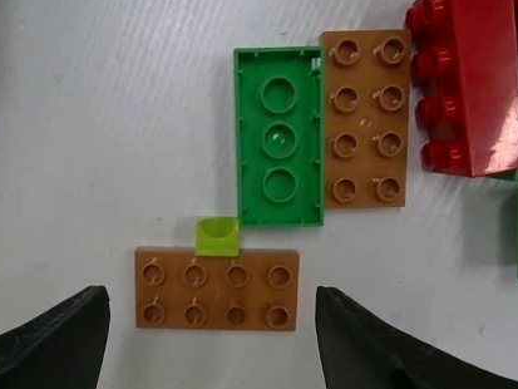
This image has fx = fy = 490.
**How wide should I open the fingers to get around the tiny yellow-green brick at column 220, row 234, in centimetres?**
Approximately 1.6 centimetres.

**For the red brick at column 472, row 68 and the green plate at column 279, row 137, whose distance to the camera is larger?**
The green plate lies farther out.

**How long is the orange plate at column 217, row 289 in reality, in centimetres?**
around 6.2 centimetres

